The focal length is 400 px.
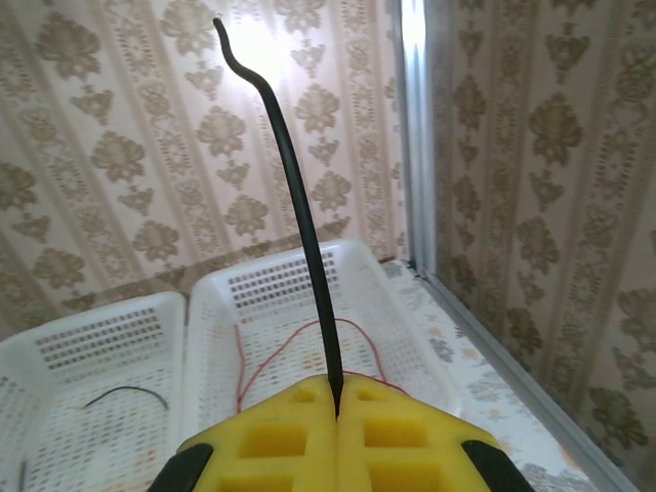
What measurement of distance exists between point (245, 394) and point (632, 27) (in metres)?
0.544

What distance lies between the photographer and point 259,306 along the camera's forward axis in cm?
63.1

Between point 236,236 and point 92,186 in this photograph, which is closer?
point 92,186

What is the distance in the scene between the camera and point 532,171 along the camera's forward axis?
430mm

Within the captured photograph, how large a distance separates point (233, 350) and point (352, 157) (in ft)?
1.136

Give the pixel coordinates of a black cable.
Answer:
(302, 236)

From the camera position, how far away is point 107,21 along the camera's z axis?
0.460 meters

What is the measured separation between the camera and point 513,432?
43.9cm

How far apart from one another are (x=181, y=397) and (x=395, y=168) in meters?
0.465

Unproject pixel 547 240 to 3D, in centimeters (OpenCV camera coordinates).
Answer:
(23.9, -0.6, 43.8)

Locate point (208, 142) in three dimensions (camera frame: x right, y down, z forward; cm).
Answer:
(-17.2, -14.4, 56.1)

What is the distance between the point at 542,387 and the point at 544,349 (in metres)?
0.061

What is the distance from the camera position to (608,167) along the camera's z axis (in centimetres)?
34.0

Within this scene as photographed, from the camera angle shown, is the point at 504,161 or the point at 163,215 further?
the point at 163,215

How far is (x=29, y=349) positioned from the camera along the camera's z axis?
0.549 metres

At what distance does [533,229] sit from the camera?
0.454m

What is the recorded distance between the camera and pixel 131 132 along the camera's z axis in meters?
0.524

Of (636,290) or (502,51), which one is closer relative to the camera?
(636,290)
